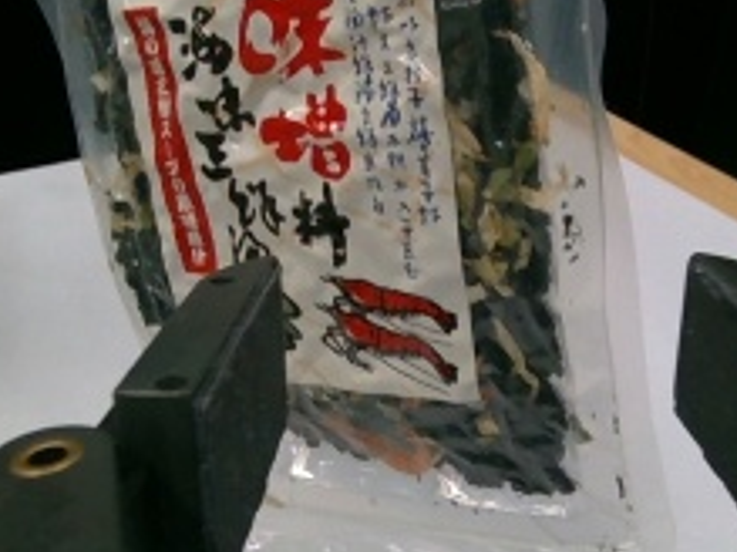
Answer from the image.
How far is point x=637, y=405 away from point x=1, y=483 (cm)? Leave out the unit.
30.7
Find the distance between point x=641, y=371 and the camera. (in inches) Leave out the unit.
13.7
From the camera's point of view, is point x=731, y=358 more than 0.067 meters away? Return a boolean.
True
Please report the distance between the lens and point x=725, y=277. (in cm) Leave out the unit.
9.0
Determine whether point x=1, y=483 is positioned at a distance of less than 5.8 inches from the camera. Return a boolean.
True
